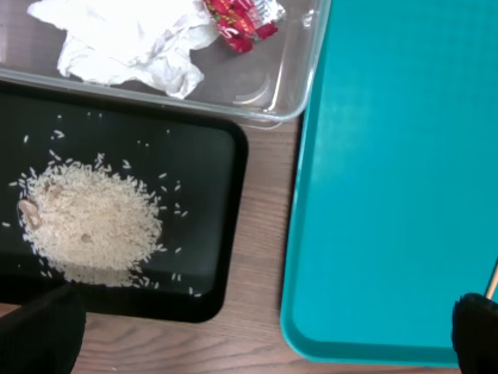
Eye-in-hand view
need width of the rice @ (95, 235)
11.2 centimetres

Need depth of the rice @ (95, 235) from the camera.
36.9 centimetres

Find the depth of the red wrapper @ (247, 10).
34.1 centimetres

